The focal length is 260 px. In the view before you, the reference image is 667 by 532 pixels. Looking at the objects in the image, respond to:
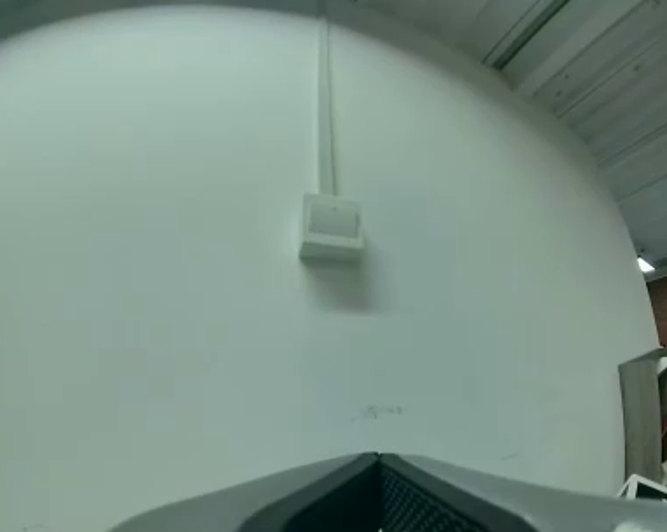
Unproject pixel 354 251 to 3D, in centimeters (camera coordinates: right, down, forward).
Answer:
(2.8, -2.1, 36.6)

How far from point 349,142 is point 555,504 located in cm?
54.8

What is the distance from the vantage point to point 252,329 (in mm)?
318

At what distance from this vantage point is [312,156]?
45.8 centimetres

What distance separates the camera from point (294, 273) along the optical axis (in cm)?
36.3

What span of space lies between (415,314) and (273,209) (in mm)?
266

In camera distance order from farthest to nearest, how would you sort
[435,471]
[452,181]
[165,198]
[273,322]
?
[452,181]
[165,198]
[273,322]
[435,471]

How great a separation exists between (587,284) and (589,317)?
0.125 metres

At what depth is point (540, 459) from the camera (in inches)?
13.32

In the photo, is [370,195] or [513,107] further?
[513,107]

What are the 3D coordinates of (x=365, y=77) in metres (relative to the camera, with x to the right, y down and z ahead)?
(0.064, -0.475, 0.617)

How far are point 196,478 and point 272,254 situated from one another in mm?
295

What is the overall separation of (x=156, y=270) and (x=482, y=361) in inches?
20.23

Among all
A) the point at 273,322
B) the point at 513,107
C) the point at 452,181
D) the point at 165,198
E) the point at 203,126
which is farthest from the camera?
the point at 513,107

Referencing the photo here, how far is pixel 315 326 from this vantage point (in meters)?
0.341

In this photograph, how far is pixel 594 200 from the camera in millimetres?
946

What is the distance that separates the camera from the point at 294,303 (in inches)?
13.64

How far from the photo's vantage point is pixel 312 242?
343 millimetres

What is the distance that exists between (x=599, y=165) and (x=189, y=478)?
2491mm

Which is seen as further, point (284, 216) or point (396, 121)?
point (396, 121)

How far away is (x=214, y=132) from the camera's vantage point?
1.401ft

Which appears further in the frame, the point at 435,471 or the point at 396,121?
the point at 396,121

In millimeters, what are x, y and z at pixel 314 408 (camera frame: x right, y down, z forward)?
(-28, 174, 296)
